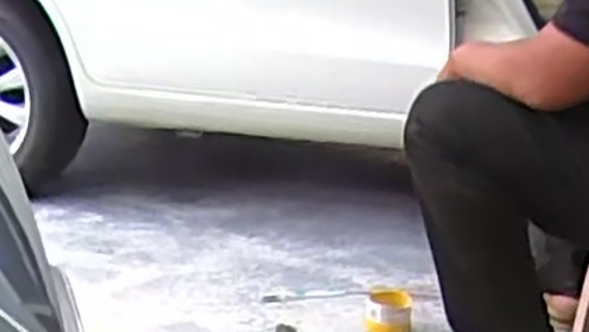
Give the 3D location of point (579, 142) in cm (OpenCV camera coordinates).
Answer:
(42.8, -3.6, 144.2)

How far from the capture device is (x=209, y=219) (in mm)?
2346

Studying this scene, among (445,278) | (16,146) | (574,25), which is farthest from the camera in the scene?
(16,146)

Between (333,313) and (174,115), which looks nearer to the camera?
(333,313)

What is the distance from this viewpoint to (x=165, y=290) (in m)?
1.958

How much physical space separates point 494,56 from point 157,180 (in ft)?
3.888

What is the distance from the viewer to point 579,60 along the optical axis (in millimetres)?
1374

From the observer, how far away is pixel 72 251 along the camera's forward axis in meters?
2.092

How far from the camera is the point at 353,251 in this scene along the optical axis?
2189 millimetres

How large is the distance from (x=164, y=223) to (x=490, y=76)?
1.116 metres

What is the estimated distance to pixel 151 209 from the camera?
2.400 metres

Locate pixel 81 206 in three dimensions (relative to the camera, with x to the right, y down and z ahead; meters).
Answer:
(-0.556, 0.106, 2.406)

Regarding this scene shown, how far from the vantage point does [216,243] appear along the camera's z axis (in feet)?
7.368

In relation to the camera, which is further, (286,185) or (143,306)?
(286,185)

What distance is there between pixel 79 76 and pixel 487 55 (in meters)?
1.177

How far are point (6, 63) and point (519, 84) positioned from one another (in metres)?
1.450

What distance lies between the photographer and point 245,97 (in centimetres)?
226.6

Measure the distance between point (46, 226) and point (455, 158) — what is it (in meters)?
1.166

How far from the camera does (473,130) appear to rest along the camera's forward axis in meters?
1.473

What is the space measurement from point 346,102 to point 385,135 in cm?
15.2

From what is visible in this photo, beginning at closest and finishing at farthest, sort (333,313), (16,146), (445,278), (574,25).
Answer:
(574,25) → (445,278) → (333,313) → (16,146)

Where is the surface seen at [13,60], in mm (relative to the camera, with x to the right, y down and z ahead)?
(-725, -271, 2366)

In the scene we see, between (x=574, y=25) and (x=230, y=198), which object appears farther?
(x=230, y=198)
